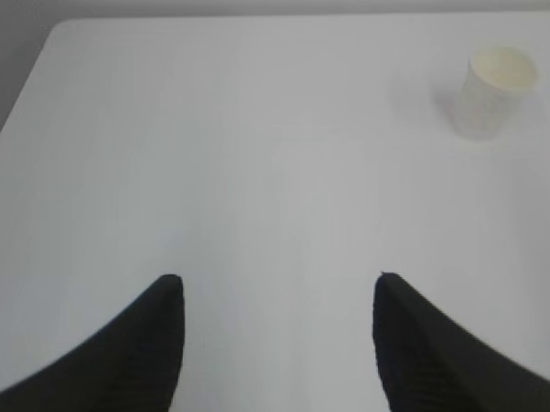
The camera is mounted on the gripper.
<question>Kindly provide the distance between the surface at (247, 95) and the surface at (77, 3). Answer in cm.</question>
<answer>~35.6 centimeters</answer>
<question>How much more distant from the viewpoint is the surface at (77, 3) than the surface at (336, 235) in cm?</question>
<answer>~24.6 centimeters</answer>
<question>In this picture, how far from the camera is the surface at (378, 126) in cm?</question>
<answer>~53.9 centimeters</answer>
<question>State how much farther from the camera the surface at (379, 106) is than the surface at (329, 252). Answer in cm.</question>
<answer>~11.5 centimeters</answer>
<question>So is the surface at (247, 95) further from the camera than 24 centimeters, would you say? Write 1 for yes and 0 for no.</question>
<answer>1</answer>
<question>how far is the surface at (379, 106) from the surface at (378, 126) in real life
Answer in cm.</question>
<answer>~3.5 centimeters</answer>
